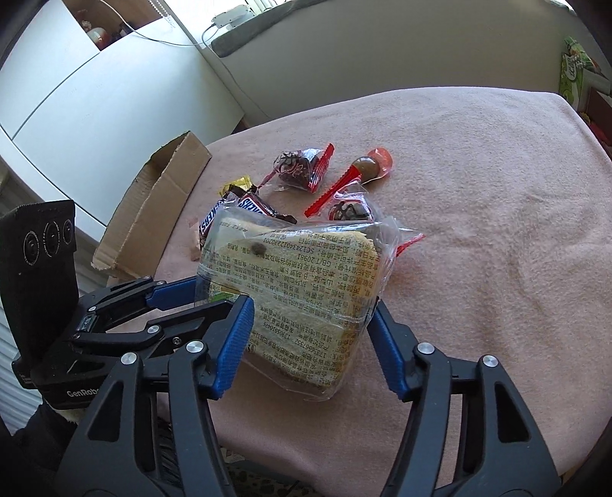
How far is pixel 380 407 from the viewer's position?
107 millimetres

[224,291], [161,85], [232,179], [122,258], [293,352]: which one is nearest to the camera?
[293,352]

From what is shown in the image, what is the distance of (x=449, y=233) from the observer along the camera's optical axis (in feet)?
0.47

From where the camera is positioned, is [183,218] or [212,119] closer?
[183,218]

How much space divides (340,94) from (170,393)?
2.569 ft

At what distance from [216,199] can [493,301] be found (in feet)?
1.01

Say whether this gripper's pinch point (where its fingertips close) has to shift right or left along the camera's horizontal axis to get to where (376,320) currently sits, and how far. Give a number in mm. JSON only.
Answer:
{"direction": "right", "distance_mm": 30}

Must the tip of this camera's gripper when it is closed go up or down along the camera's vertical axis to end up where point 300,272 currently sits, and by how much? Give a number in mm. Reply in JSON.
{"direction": "up", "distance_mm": 22}

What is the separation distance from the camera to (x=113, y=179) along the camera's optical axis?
0.38 m

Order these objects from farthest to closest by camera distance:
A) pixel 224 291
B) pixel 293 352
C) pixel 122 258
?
1. pixel 122 258
2. pixel 224 291
3. pixel 293 352

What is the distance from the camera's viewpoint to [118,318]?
12.3cm

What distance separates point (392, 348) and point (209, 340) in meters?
0.07

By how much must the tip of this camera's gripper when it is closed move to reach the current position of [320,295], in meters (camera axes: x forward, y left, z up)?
(-0.028, -0.005, 0.012)

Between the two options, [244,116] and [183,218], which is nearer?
[183,218]

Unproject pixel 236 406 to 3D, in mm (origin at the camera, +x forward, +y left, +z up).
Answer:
(140, 53, -126)

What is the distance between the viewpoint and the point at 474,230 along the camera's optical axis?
13.4cm

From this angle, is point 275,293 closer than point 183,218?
Yes

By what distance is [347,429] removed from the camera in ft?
0.35

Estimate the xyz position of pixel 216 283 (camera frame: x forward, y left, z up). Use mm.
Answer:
(136, 56, -26)

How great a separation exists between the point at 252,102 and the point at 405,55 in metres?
0.54

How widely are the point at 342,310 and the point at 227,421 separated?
14.1 cm

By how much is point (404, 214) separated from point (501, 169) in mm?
103

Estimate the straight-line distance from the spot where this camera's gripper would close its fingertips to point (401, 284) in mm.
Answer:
61

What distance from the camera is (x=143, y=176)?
0.39 meters

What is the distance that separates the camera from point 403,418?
3.82 inches

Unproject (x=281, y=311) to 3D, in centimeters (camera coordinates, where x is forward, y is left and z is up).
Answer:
(10.8, 1.2, -3.4)

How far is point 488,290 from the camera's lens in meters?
0.11
